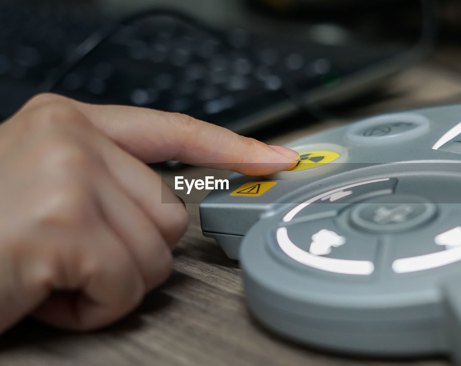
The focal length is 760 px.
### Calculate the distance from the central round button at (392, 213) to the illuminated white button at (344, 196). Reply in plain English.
Between the central round button at (392, 213) and the illuminated white button at (344, 196), the distance is 2.3 centimetres.

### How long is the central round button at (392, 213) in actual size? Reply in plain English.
A ruler laid along the central round button at (392, 213) would read about 2.6 centimetres.

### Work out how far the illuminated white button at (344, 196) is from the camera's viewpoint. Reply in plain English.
Along the camera's viewing axis, the illuminated white button at (344, 196) is 24.9 centimetres out.

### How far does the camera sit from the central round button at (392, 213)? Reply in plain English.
The central round button at (392, 213) appears at a camera distance of 22.9 centimetres.

